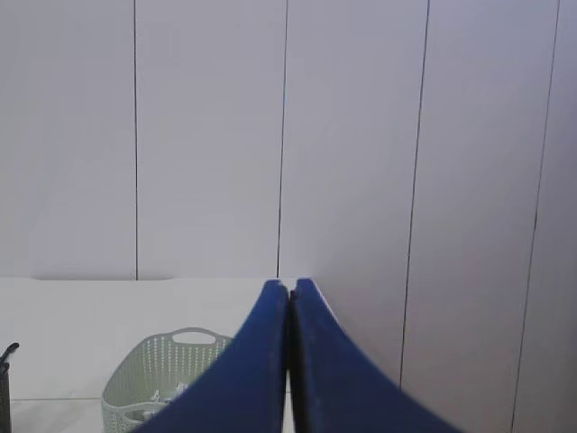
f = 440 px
### What is the distance between the camera and the spot at pixel x=172, y=32 in meters?
1.09 m

### How far away from the viewer does the spot at pixel x=470, y=124 sit in meters?
1.23 m

### Find out if the spot at pixel x=530, y=379 is farther than 0.7 m from the camera
Answer yes or no.
yes

### Guess how far the spot at pixel x=437, y=324 is from the lens. [meters]
1.35 m

